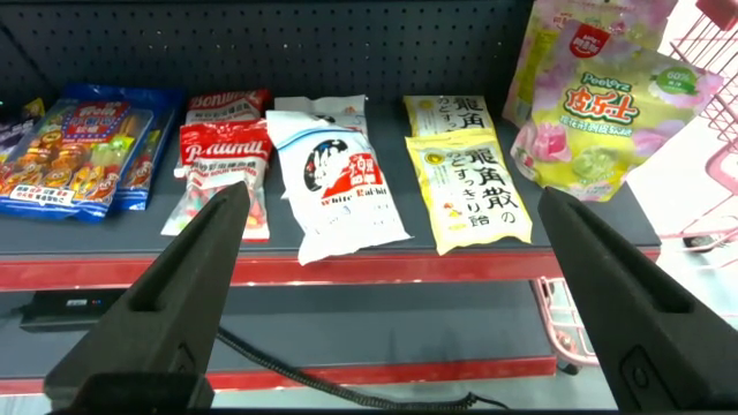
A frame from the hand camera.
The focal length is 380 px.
Operator: Is the spot at (202, 123) less than 300 millimetres out from the lens?
Robot: No
Operator: I want to know how far the spot at (618, 161) is from the camera. A rough figure will do. Spell it out.
Robot: Four hundred fifty millimetres
Operator: How far away does the spot at (266, 31) sit from the point where this was shot? A rough figure will do. Spell it out.
Robot: Five hundred sixteen millimetres
Operator: farther from camera: the spot at (371, 76) or the spot at (76, 357)?
Robot: The spot at (371, 76)
Operator: How far is the spot at (175, 102) from where the picture was taken? A rough figure will do. Spell it out.
Robot: Five hundred seventy-four millimetres
Operator: the camera and the spot at (453, 213) more than 720 millimetres apart?
Robot: No
